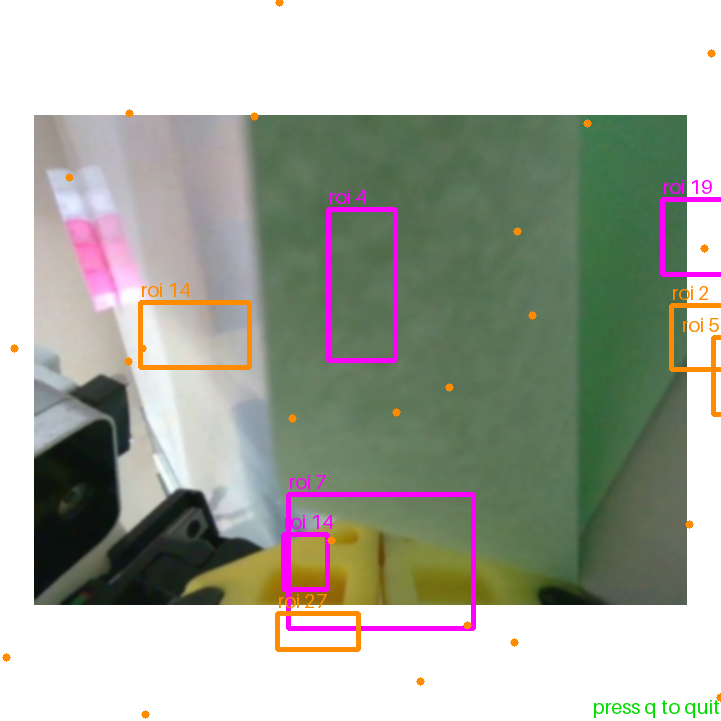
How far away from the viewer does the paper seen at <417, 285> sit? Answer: 2 in
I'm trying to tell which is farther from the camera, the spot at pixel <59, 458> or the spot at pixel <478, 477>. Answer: the spot at pixel <59, 458>
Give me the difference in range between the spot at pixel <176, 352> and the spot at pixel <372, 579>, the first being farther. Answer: 9 in
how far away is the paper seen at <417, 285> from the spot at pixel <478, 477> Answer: 1 in
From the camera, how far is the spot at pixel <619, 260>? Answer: 2 in
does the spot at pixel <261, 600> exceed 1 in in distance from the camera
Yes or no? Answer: yes
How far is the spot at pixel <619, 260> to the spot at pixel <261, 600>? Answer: 2 in
